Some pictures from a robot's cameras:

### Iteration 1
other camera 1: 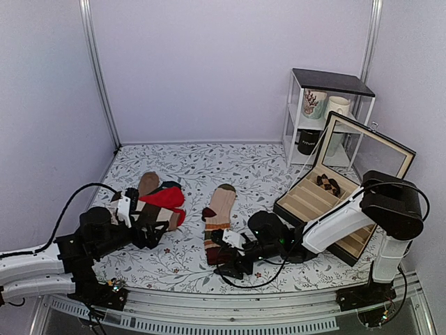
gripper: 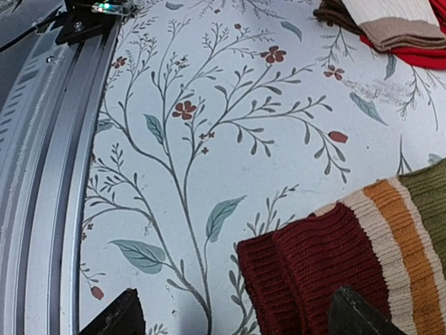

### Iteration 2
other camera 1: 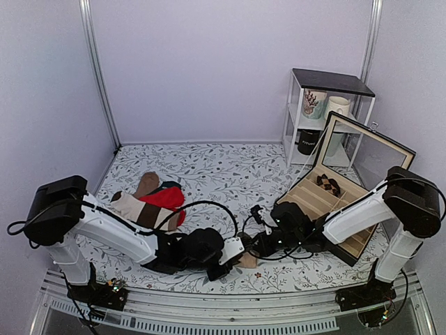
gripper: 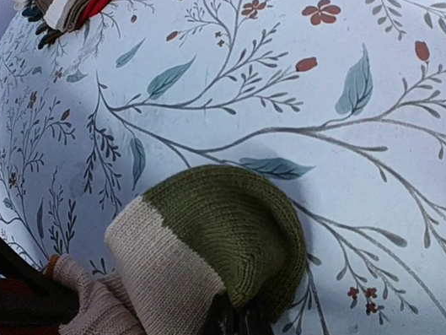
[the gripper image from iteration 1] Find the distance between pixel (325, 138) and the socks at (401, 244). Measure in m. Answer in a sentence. The distance from pixel (325, 138) to the socks at (401, 244) is 0.072 meters.
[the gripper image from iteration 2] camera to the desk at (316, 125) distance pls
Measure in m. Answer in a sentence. The desk at (316, 125) is at a depth of 0.103 meters.
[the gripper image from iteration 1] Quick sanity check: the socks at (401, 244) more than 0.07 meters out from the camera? yes
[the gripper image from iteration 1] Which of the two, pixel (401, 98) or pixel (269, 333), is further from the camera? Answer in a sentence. Between pixel (401, 98) and pixel (269, 333), the more distant from the lens is pixel (401, 98).
